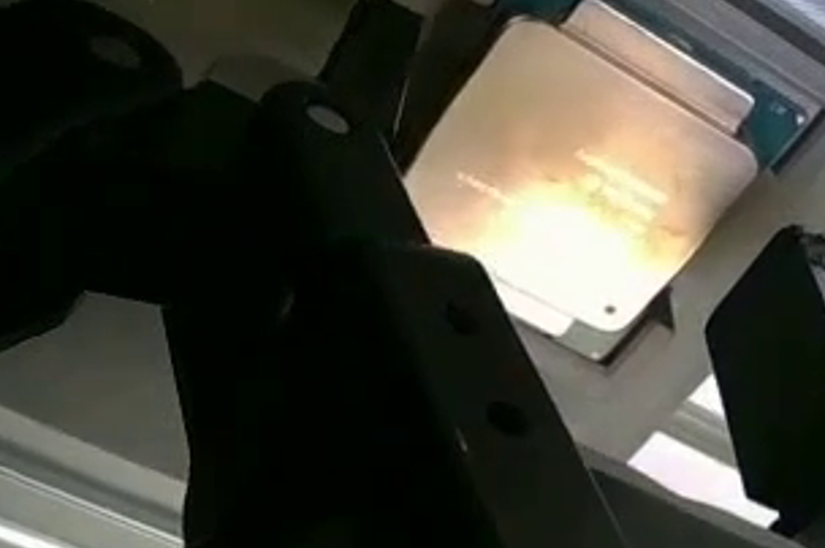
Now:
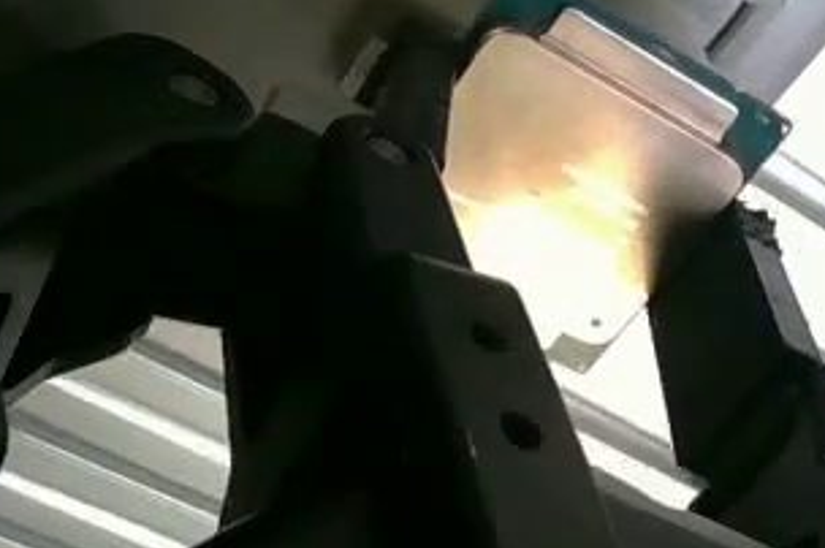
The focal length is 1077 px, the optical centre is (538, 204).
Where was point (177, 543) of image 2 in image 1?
out of view
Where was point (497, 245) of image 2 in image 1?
hidden
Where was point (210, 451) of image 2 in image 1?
out of view
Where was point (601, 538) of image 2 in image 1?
on the gripper
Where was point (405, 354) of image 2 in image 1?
on the gripper
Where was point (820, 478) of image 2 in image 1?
on the gripper
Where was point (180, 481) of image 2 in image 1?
out of view
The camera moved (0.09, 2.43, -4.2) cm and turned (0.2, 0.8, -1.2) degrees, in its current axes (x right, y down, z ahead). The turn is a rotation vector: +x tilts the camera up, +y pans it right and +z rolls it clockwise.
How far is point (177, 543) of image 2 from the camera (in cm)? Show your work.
In image 1: out of view, so can't triangulate
Depth by eye ≈ 28.7 cm
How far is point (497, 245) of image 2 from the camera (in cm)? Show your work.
In image 1: hidden, so can't triangulate
Depth by eye ≈ 14.8 cm
